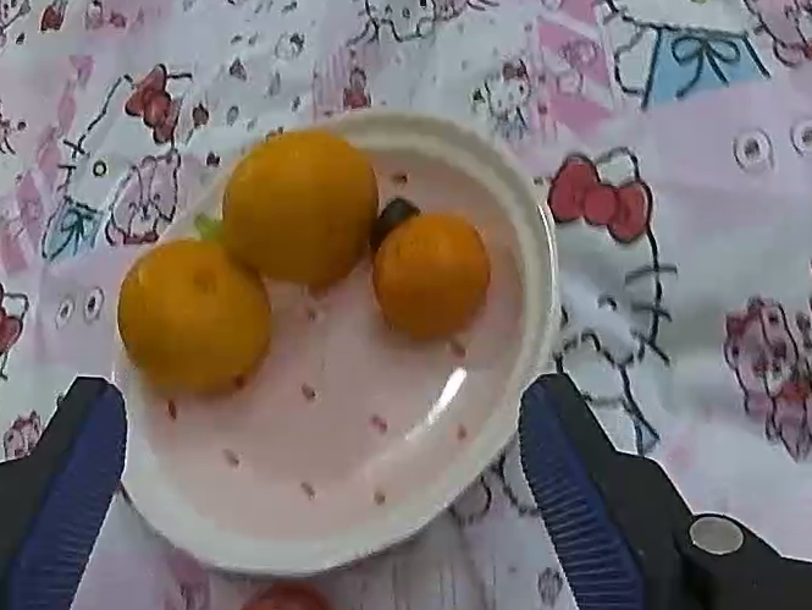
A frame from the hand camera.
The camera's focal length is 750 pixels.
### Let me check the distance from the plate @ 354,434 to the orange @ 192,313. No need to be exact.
78 millimetres

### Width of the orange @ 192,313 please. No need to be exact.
62 millimetres

